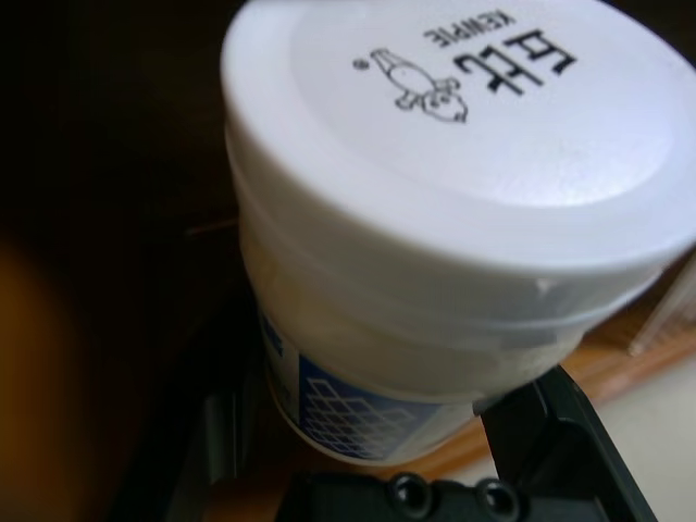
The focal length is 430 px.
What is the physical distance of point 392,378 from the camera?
6.3cm

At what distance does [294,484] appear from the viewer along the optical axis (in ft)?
0.194

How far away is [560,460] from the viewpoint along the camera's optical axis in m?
0.071

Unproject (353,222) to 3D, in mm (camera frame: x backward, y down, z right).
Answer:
(-49, -5, 1)

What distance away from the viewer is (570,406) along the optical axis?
69 mm

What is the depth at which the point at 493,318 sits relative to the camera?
55 millimetres

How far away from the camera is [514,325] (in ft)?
0.183

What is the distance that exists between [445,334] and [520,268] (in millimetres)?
15

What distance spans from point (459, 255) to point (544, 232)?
0.035 feet

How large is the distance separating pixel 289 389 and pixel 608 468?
0.051 metres

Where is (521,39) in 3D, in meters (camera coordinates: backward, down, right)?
(-0.060, -0.032, 0.025)

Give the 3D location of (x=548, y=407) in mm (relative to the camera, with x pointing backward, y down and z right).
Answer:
(-70, 24, 33)

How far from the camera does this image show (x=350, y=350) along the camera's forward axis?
0.062 meters

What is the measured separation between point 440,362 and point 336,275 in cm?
2.1

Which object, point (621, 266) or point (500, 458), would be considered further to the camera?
point (500, 458)

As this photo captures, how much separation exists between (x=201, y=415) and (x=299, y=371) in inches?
0.64

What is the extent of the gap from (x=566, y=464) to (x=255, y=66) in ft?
0.256

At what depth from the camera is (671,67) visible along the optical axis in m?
0.061

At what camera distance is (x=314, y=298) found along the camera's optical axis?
61 mm

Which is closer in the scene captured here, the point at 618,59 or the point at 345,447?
the point at 618,59
